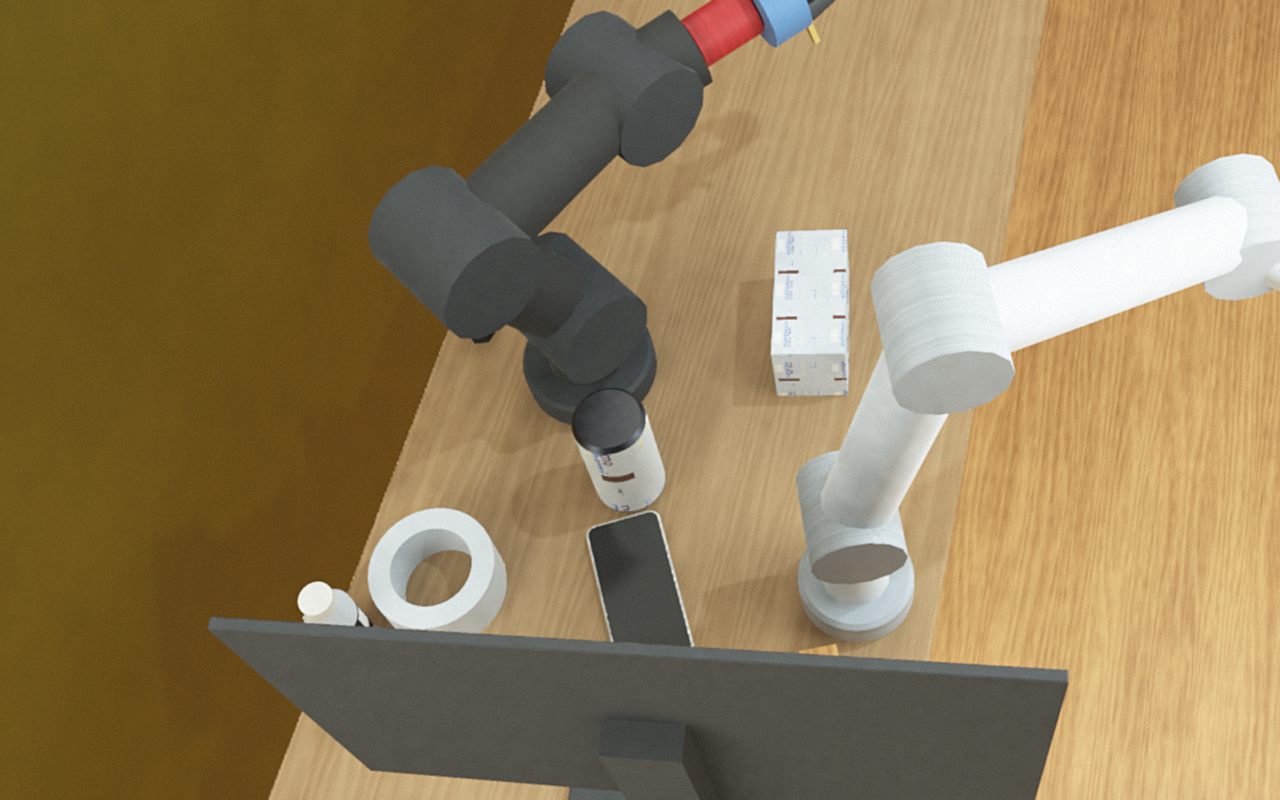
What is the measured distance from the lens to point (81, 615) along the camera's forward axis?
147.8 cm

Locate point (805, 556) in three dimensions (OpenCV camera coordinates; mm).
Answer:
(143, 135, 1243)

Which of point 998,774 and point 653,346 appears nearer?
point 998,774

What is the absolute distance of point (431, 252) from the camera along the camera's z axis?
1108 millimetres

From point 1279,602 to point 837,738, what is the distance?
1450 millimetres

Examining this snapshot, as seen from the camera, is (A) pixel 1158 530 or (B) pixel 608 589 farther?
(A) pixel 1158 530

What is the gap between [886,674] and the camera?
807 mm

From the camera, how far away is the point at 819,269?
1.339 metres

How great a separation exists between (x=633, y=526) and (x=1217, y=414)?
134.4cm

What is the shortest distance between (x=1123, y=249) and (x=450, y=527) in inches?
24.93

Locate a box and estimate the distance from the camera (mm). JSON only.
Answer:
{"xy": [811, 313], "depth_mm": 1316}

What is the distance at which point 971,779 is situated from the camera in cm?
96.7

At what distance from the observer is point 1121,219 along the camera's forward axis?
8.190 feet

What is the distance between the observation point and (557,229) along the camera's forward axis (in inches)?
59.46

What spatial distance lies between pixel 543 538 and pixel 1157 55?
1.861 meters

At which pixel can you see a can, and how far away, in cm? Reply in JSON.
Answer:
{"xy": [619, 449], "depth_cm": 122.8}

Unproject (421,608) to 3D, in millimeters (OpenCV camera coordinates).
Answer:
(-192, 183, 1262)

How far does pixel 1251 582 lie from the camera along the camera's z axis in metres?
2.140

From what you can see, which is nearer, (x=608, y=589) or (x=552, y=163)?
(x=552, y=163)
